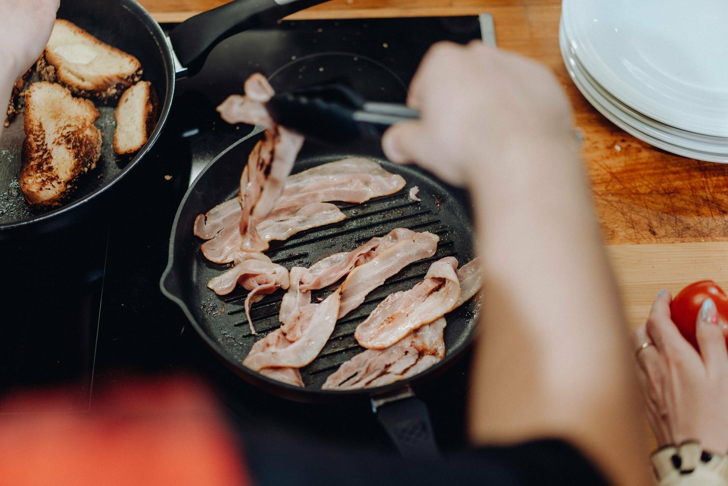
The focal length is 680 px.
**The toasted bread slice near column 57, row 143 width? In cm, please.**
The width of the toasted bread slice near column 57, row 143 is 6.7cm.

**How wide is the black kitchen tongs near column 336, row 114 from the gripper's point of view? In cm, please.**
The real width of the black kitchen tongs near column 336, row 114 is roughly 3.8cm.

**Determine the physical width of the black frying pan near column 307, row 252. In cm, please.**
The width of the black frying pan near column 307, row 252 is 27.9cm.

**Jaw opening for the frying pan handle near column 407, row 424? In cm, please.**
The frying pan handle near column 407, row 424 is approximately 3.2cm in width.

**distance camera the black frying pan near column 307, row 252
In cm, please.**
The distance between the lens and the black frying pan near column 307, row 252 is 62.2cm.

**Give me the range from the camera to the black kitchen tongs near column 336, row 114. In cm, please.**
From the viewpoint of this photo, the black kitchen tongs near column 336, row 114 is 44.9cm away.

